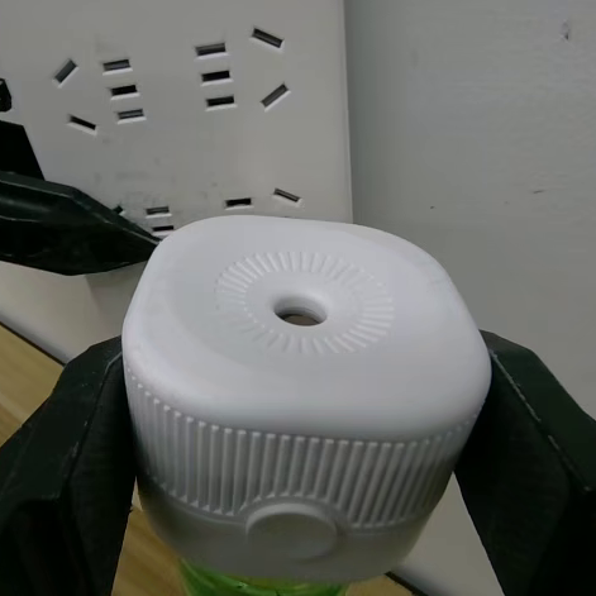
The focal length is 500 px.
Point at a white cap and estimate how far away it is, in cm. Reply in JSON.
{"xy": [299, 447], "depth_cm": 6.4}
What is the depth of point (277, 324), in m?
0.078
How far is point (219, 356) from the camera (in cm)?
6.9
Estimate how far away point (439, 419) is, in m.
0.066
